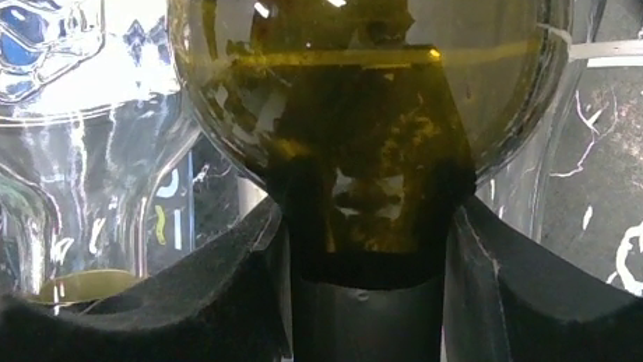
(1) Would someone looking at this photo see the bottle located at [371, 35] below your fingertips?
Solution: No.
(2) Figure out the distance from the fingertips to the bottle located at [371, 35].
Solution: Approximately 6.9 centimetres.
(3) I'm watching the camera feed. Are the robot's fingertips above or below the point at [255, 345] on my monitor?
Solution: Above.
